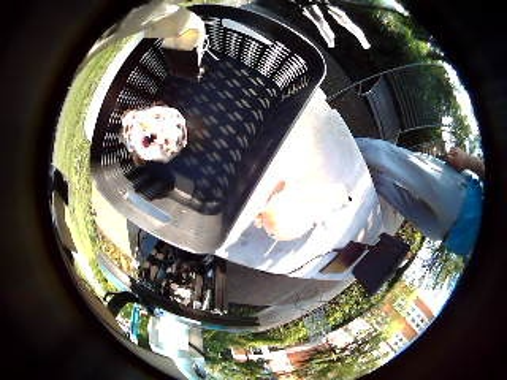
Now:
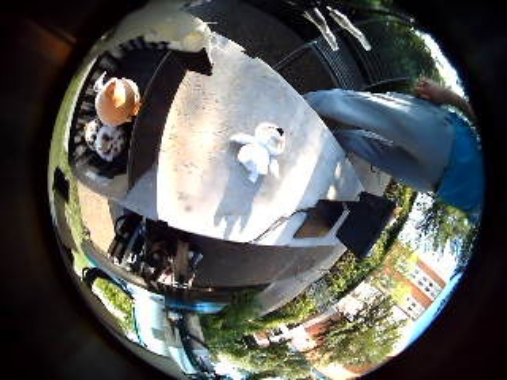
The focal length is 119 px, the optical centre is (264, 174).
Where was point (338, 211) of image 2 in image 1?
[360, 251]
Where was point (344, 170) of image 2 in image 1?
[375, 215]
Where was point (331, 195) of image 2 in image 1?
[360, 237]
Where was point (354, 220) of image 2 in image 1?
[370, 259]
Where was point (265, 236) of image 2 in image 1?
[298, 270]
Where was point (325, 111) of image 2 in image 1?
[369, 160]
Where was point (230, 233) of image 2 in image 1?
[272, 266]
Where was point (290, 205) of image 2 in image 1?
[328, 245]
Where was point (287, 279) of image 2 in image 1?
[287, 305]
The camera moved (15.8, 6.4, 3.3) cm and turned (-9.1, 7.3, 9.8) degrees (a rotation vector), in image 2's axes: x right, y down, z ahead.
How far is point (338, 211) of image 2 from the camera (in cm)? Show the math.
In image 1: (360, 251)
Lens distortion: too large to triangulate
Depth by eye ≈ 66.2 cm
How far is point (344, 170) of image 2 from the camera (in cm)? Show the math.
In image 1: (375, 215)
Lens distortion: too large to triangulate
Depth by eye ≈ 57.6 cm
